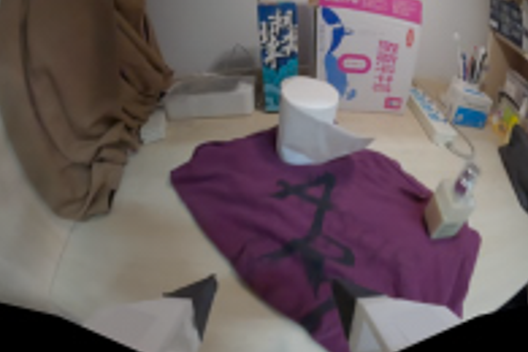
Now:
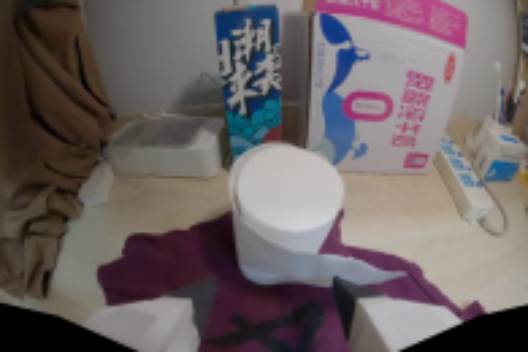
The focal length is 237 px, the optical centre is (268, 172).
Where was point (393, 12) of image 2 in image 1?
[367, 4]
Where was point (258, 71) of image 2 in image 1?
[284, 41]
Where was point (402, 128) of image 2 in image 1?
[379, 78]
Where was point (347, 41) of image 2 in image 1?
[338, 23]
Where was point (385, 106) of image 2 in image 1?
[366, 63]
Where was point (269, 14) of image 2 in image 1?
[291, 7]
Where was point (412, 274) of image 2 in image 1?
[394, 166]
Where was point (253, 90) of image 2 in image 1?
[280, 53]
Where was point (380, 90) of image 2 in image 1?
[361, 53]
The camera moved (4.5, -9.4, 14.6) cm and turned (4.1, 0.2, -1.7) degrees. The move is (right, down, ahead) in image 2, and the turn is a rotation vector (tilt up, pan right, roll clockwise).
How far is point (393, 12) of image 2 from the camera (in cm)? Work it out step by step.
In image 1: (367, 4)
Lens distortion: too large to triangulate
Depth by eye ≈ 18.9 cm
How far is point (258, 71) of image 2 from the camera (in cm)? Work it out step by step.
In image 1: (284, 41)
Lens distortion: too large to triangulate
Depth by eye ≈ 25.0 cm
